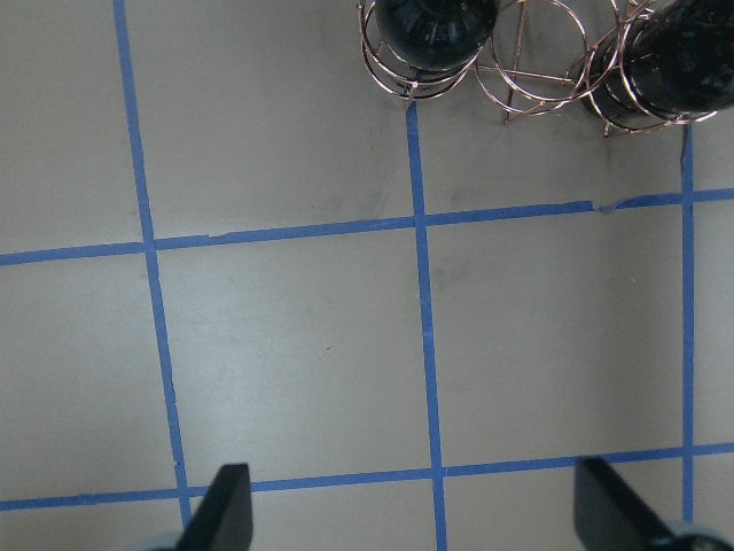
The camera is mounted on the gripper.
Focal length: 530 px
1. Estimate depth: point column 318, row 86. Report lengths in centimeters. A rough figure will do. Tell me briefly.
Point column 318, row 86 appears at a camera distance of 46 centimeters.
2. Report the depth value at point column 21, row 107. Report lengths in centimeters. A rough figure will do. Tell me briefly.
Point column 21, row 107 has a depth from the camera of 46 centimeters.
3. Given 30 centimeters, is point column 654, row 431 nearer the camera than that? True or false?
false
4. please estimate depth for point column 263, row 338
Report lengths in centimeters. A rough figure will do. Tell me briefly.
Relative to the camera, point column 263, row 338 sits at a depth of 49 centimeters.
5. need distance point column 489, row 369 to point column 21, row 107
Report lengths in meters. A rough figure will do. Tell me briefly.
Going straight from point column 489, row 369 to point column 21, row 107 covers 0.48 meters.
